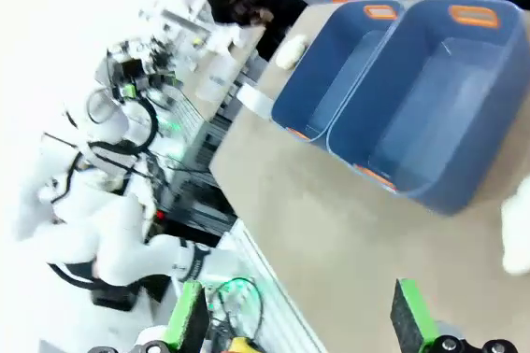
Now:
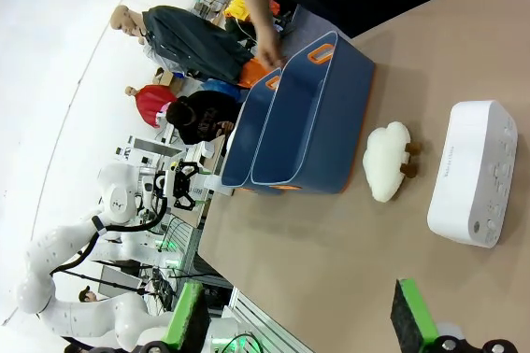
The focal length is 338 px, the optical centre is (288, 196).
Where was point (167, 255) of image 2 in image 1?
[169, 142]
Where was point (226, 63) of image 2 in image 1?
out of view
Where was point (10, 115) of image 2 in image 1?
out of view
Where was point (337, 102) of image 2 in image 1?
[494, 107]
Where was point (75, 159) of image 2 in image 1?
[92, 16]
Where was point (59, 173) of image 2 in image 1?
[72, 28]
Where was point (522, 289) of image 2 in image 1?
out of view
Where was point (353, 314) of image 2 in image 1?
out of view
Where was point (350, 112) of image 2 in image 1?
[499, 123]
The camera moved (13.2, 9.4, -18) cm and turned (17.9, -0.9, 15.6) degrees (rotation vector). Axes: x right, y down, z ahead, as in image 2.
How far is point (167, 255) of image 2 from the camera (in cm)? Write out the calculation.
In image 1: (169, 142)
Lens distortion: too large to triangulate
Depth by eye ≈ 211.0 cm
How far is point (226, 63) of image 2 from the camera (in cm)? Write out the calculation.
In image 1: out of view, so can't triangulate
Depth by eye ≈ 202.0 cm
